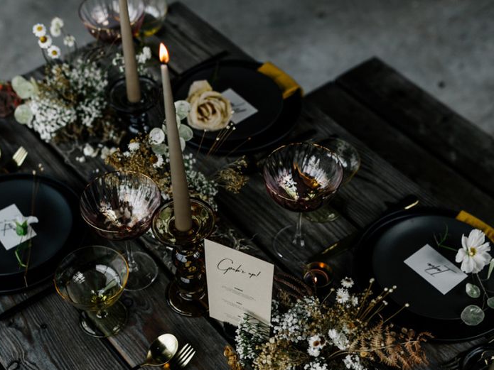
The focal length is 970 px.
Prompt: Who's closer to the camera, the amber wine glass near [300, 189] or the tall white candle near [175, 151]?
Response: The tall white candle

Prompt: real length of the tall white candle near [175, 151]? Answer in m.
Response: 0.25 m

Prompt: need width of the amber wine glass near [300, 189]
Answer in m.
Response: 0.11 m

Prompt: In the real world, how long is the gold candlestick holder near [185, 256]? Answer in m.
Response: 0.17 m

Prompt: In the real world, how long is the amber wine glass near [300, 189]? Answer in m.
Response: 0.19 m

